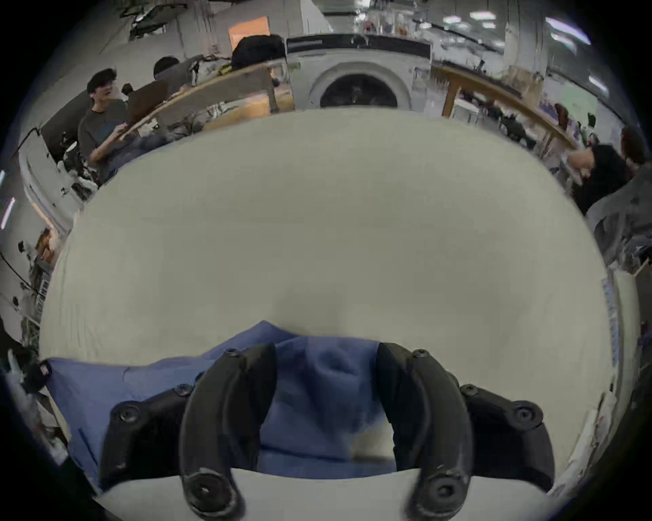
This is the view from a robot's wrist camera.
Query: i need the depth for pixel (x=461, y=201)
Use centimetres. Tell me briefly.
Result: From where the picture was taken, pixel (x=461, y=201) is about 21.1 cm away.
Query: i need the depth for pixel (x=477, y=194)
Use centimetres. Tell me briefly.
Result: From where the picture was taken, pixel (x=477, y=194) is about 21.4 cm away.
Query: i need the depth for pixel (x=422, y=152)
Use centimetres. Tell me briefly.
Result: From where the picture was taken, pixel (x=422, y=152) is about 27.4 cm away.
